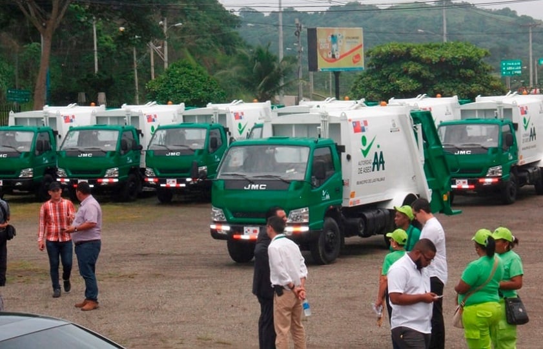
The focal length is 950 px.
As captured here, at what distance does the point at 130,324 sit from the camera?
12.0 meters

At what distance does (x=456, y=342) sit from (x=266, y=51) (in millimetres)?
42660

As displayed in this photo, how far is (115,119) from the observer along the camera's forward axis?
31156mm

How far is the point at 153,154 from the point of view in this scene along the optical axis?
90.9 feet

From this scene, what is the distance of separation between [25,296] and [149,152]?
13873mm

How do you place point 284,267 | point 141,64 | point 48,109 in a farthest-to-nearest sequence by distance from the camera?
point 141,64 → point 48,109 → point 284,267

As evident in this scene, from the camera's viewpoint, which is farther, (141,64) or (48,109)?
(141,64)

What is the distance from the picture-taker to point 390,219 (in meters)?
18.5

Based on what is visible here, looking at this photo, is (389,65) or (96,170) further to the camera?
(389,65)

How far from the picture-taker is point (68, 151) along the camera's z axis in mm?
28000

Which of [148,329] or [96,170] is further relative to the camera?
[96,170]

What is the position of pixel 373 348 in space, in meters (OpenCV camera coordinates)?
(1.14, 1.93, 10.64)

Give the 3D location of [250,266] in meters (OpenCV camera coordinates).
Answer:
(-0.38, 1.64, 17.03)

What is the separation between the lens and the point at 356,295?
13805 mm

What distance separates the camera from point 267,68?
52.7 m

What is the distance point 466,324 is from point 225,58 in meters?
65.6

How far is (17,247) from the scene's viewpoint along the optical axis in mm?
19797

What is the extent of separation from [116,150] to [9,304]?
48.5 ft

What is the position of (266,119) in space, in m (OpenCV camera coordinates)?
(-0.09, -1.04, 18.27)

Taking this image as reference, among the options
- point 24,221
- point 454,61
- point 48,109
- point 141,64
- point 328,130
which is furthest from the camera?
point 141,64

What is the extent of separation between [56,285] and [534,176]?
1852cm

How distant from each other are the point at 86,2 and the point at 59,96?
14598 millimetres

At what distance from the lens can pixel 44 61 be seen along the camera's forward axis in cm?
3853
